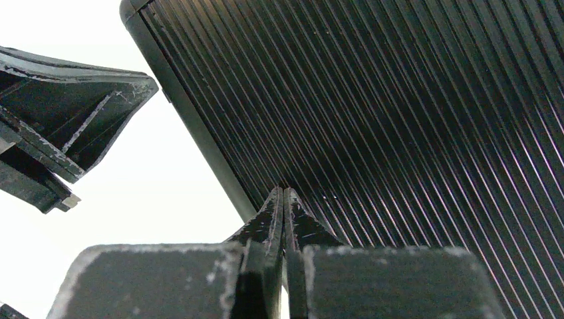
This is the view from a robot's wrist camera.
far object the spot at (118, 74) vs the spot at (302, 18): spot at (118, 74)
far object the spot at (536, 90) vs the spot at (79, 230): spot at (79, 230)
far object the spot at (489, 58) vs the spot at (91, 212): spot at (91, 212)
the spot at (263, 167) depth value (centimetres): 15.6
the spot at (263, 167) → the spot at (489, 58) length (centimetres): 12.3
